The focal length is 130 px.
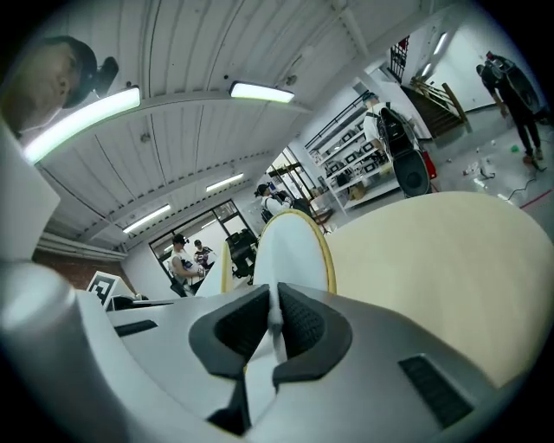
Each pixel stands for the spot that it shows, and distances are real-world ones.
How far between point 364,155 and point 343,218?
1.54 m

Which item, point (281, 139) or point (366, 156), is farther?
point (281, 139)

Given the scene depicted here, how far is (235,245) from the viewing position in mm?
2304

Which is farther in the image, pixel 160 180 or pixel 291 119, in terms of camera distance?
pixel 291 119

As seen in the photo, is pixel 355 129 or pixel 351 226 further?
pixel 355 129

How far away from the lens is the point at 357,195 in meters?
2.79

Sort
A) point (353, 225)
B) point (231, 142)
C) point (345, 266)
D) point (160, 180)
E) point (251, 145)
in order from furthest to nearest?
point (251, 145) > point (231, 142) > point (160, 180) > point (353, 225) > point (345, 266)

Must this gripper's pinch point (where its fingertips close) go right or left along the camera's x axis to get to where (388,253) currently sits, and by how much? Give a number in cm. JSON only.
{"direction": "right", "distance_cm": 39.7}

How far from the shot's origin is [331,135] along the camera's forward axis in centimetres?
264.1

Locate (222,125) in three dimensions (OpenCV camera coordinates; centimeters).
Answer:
(-95.6, -170.5, 201.1)

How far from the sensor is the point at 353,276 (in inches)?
15.24

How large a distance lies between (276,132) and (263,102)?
1.71 metres

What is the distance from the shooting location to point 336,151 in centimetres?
264.3

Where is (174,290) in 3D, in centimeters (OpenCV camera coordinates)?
(-260.8, 189.0, 267.5)

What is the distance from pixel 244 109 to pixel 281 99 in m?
0.71

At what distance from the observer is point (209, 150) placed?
2453 mm

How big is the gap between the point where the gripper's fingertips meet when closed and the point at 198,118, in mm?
2456

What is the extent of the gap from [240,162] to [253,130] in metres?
1.12

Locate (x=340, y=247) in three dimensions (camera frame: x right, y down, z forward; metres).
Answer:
(0.332, 0.146, 0.609)

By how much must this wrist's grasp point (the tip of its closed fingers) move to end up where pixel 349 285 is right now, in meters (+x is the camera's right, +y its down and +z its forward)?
(0.251, 0.166, 0.260)

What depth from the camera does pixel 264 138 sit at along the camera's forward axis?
336.9 cm

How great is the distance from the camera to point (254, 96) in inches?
55.42

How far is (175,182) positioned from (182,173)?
27.4 cm

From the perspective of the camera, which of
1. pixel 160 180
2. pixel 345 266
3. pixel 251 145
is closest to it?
pixel 345 266

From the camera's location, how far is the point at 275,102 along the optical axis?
1.96 m

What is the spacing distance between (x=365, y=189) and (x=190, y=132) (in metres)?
3.94

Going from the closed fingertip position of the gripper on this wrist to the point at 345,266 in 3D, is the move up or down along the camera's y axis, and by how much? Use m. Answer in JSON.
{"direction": "down", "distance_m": 0.136}
